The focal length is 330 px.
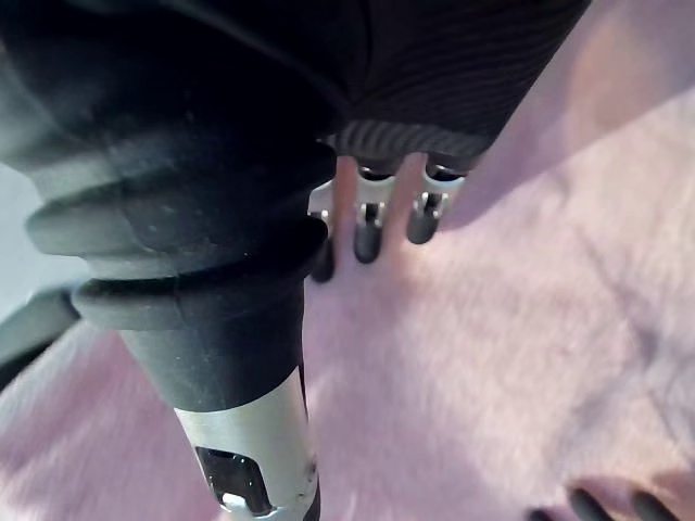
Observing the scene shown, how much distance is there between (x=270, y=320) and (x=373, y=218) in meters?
0.103

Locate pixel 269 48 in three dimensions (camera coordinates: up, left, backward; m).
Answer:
(0.029, 0.009, -0.043)

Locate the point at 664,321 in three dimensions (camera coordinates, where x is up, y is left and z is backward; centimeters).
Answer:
(-2.6, -17.4, -17.3)

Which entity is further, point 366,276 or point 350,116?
point 366,276

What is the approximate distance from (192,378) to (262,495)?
40 millimetres

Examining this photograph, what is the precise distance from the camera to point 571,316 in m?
0.178

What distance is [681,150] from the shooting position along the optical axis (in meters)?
0.171

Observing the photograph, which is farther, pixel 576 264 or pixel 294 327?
pixel 576 264

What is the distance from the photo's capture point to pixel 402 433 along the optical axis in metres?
0.180

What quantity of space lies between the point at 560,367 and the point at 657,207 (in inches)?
3.89

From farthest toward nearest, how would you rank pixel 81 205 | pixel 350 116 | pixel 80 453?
pixel 80 453 > pixel 350 116 > pixel 81 205

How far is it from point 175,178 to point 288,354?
0.044 meters

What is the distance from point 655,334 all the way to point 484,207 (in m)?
0.113

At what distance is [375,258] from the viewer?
0.600ft

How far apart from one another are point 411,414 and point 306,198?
15.8 cm

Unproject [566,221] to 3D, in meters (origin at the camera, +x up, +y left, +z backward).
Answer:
(0.028, -0.125, -0.179)

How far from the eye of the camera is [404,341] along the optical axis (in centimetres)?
18.6

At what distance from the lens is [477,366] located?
179 millimetres

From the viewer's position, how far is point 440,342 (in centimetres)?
18.3

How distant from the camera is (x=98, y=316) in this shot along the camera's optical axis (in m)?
0.056

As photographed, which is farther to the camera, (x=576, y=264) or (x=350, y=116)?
(x=576, y=264)

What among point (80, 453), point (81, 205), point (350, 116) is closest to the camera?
point (81, 205)

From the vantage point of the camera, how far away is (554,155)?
0.587ft
